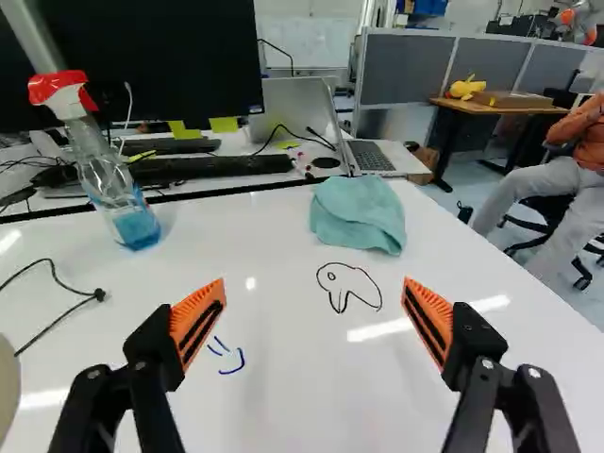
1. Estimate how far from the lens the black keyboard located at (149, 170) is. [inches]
Depth: 23.0 in.
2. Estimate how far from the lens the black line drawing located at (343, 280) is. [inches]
Depth: 13.8 in.
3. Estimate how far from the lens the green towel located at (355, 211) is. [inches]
Depth: 17.6 in.
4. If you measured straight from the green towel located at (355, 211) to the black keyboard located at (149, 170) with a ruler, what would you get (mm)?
Estimated: 540 mm.
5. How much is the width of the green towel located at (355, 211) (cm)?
Looks like 18.6 cm.
